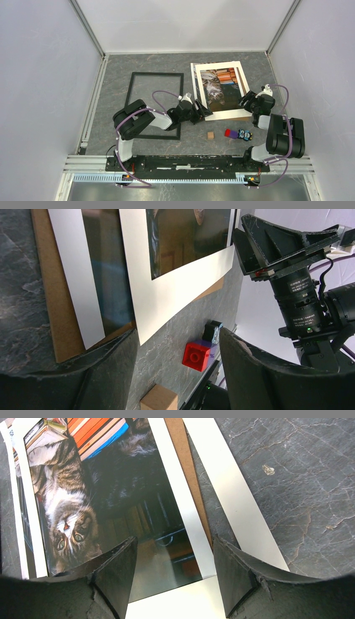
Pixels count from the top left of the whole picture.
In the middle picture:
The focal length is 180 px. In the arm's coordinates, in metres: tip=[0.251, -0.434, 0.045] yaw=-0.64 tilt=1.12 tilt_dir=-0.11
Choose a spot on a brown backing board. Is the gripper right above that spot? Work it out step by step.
Brown backing board: at (54, 313)
Where the gripper would land: (147, 324)
Error right in the image ≈ -0.070 m
Error up in the image ≈ 0.037 m
Image right, in the arm's axes = (cos(yaw), sin(yaw)) = (cos(-0.64), sin(-0.64)) = (0.802, -0.597)
Image up, in the arm's axes = (-sin(yaw), cos(yaw)) = (0.597, 0.802)
Move = error right × image right + error up × image up = -0.070 × (0.802, -0.597) + 0.037 × (0.597, 0.802) = (-0.034, 0.071) m
Goal = tip + move = (0.251, -0.434) + (-0.034, 0.071) = (0.217, -0.363) m
Length of the move = √((-0.034)² + 0.071²) = 0.079 m
Lined up (within 0.02 m)? 0.079 ≥ 0.02, so no
